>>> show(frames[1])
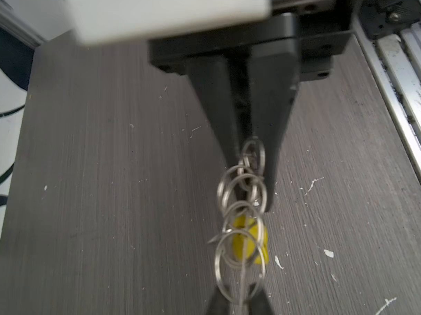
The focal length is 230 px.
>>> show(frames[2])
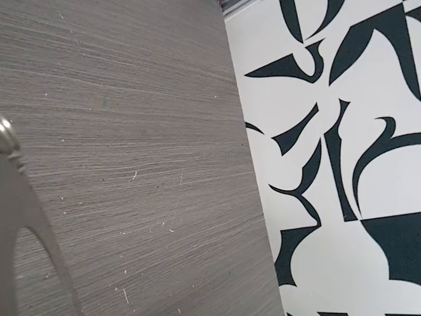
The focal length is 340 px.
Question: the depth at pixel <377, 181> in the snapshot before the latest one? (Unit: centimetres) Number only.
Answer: 26

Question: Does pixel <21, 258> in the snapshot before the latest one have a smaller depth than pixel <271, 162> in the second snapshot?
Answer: yes

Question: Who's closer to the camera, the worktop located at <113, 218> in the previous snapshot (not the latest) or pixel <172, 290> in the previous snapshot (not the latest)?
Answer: pixel <172, 290> in the previous snapshot (not the latest)

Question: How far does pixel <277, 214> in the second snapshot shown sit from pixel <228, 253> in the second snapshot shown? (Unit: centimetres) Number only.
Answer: 22

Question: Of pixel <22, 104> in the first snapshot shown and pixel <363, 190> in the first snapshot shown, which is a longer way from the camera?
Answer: pixel <22, 104> in the first snapshot shown

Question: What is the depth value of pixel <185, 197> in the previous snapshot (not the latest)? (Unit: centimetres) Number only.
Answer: 36

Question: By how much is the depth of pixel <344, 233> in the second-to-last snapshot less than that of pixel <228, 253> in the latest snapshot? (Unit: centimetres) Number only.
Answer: 31

